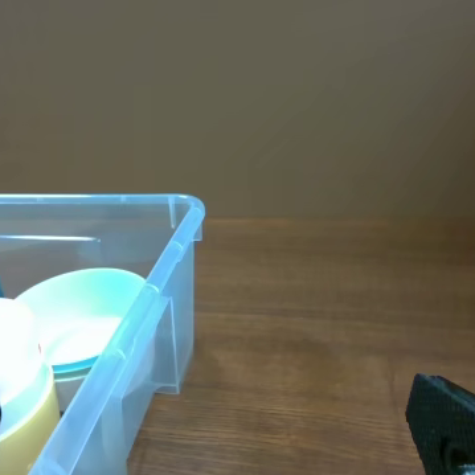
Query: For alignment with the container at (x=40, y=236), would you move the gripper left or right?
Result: left
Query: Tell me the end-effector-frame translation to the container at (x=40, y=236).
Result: 16.0 cm to the left; 9.0 cm down; 28.2 cm forward
